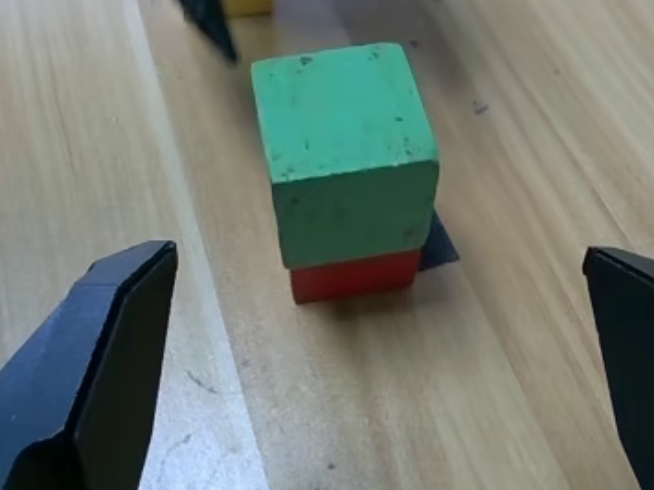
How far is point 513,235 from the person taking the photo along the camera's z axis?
248 millimetres

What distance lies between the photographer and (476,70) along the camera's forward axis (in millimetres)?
290

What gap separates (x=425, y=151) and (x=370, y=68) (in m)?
0.029

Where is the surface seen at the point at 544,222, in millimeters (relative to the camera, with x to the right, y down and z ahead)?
(75, -8, 250)

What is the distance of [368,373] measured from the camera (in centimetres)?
22.2

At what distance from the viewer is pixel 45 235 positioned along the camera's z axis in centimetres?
25.0

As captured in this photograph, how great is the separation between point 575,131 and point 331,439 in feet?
0.487

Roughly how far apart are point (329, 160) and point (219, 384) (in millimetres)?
89

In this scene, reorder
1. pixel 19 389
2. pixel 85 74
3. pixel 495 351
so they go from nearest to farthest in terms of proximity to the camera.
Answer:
pixel 19 389, pixel 495 351, pixel 85 74

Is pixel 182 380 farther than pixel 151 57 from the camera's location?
No

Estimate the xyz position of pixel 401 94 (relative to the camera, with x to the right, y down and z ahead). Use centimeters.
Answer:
(1.8, -3.7, 17.7)

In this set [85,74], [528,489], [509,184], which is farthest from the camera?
[85,74]

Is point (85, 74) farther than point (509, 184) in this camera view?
Yes

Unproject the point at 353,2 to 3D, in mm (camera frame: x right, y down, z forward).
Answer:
(11, -106, 313)

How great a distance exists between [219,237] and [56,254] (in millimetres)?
56

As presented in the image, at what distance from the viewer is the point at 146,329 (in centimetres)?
11.0

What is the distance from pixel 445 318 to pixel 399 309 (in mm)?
15

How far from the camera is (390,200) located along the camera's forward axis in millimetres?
178

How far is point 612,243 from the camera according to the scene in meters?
0.245

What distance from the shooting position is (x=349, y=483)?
20.4 cm

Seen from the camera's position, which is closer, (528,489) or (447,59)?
(528,489)

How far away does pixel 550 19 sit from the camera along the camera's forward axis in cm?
30.5
